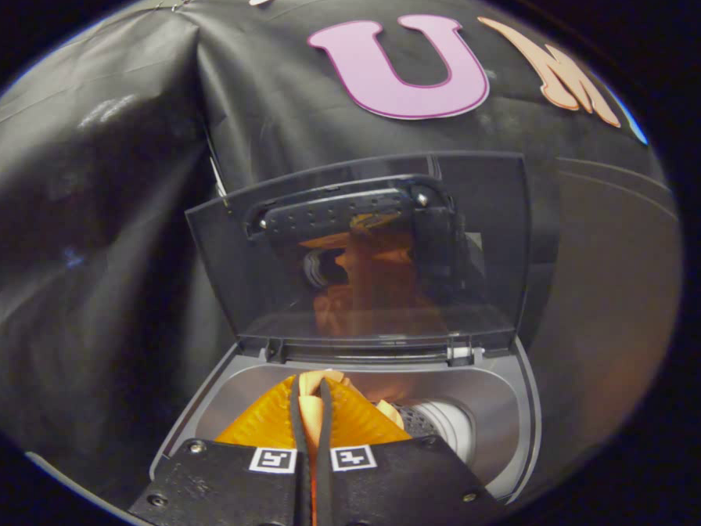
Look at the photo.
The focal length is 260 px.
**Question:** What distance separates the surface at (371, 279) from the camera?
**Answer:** 26.0 centimeters

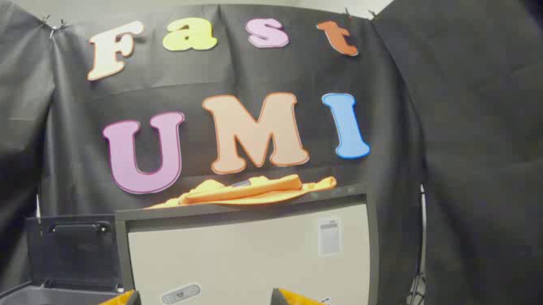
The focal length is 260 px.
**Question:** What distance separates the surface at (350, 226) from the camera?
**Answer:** 37.3 centimeters

